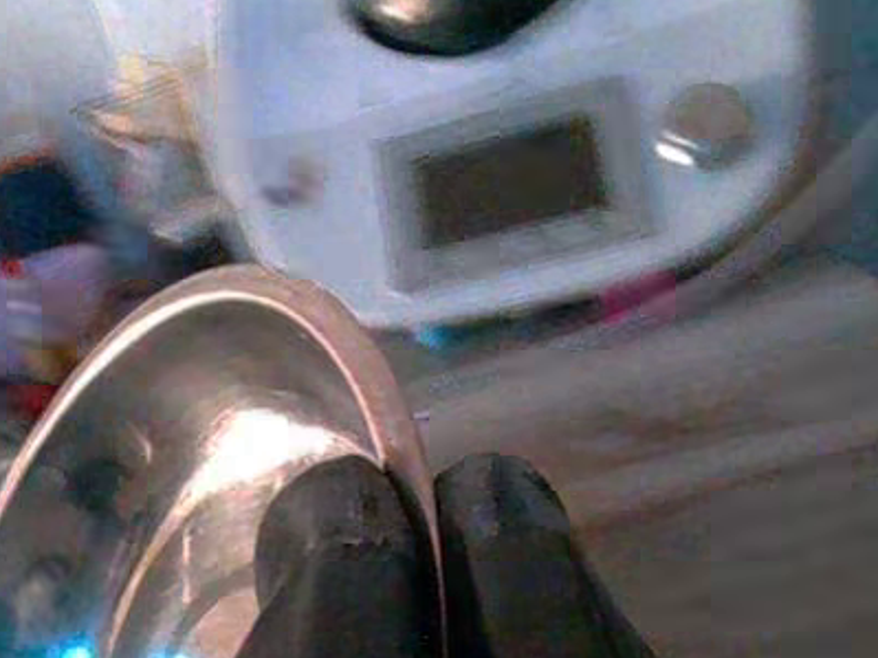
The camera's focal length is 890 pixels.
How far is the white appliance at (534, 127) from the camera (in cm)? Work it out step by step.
True span ~ 27.9 cm
Edges: (212, 127), (804, 127)
Apparent span = 804 - 212 = 592 px
Distance = focal length * true span / apparent span = 890 * 27.9 / 592 = 41.9 cm
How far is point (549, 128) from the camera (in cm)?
39.6
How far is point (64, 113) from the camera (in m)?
0.67
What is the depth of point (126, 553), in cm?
19.5
